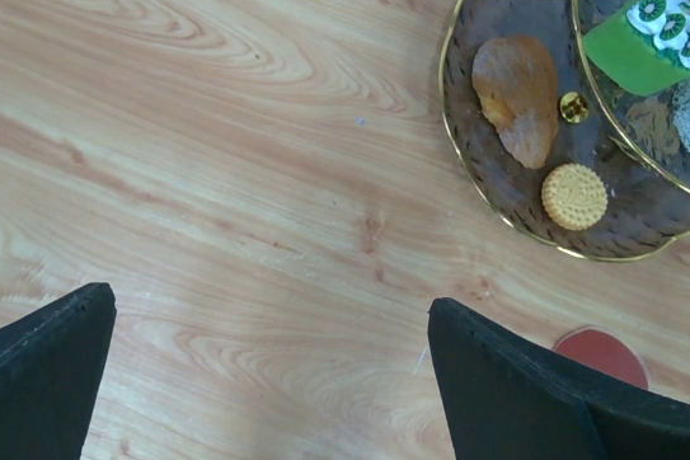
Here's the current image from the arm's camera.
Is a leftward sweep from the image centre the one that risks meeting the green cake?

no

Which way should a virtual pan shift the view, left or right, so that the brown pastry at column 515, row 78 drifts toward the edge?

left

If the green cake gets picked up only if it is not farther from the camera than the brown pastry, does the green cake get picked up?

yes

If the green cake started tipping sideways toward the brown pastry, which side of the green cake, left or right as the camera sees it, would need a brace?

left

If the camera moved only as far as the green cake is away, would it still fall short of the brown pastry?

yes

